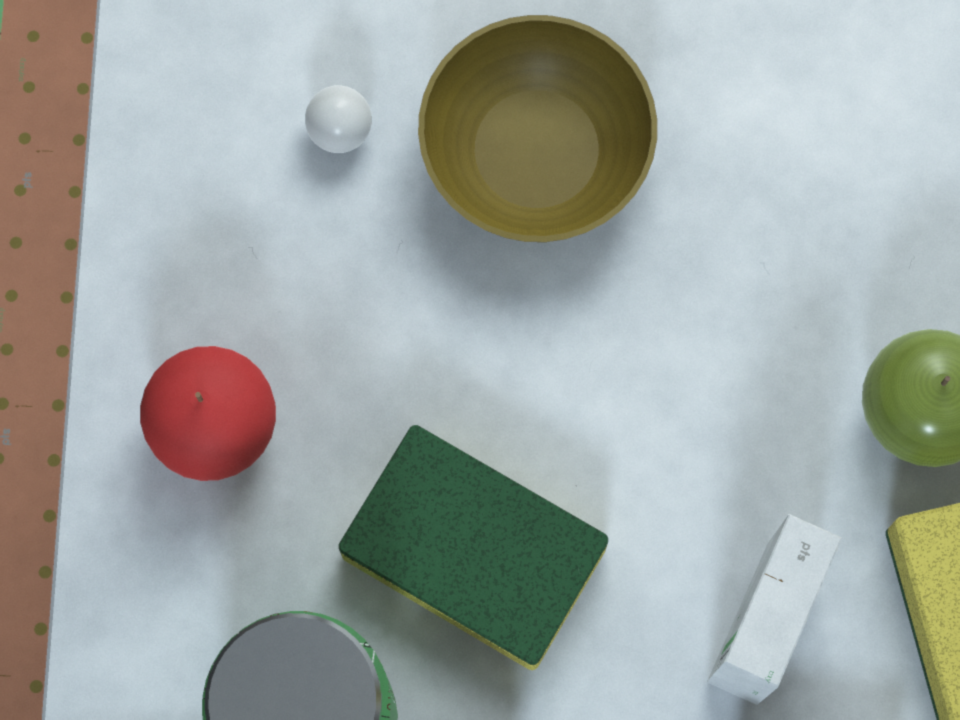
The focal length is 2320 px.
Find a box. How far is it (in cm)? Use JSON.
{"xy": [774, 610], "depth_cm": 103.2}
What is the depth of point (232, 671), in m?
1.005
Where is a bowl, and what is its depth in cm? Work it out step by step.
Position in the image: (537, 128)
Edges: (418, 128), (656, 128)
Size in pixels = 656 - 418 = 238 px
True size ~ 11.7 cm
Depth = focal length * true size / size in pixels = 2320 * 11.7 / 238 = 114.1 cm
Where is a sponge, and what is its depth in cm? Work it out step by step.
Position in the image: (473, 547)
Edges: (373, 488), (573, 605)
Size in pixels = sqrt((573 - 373)**2 + (605 - 488)**2) = 232 px
True size ~ 11.0 cm
Depth = focal length * true size / size in pixels = 2320 * 11.0 / 232 = 110.0 cm
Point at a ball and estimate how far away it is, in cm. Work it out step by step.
Position in the image: (338, 119)
Edges: (305, 119), (371, 119)
Size in pixels = 371 - 305 = 66 px
True size ~ 3.3 cm
Depth = focal length * true size / size in pixels = 2320 * 3.3 / 66 = 116.0 cm
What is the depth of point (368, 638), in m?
1.116
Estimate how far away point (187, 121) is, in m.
1.179
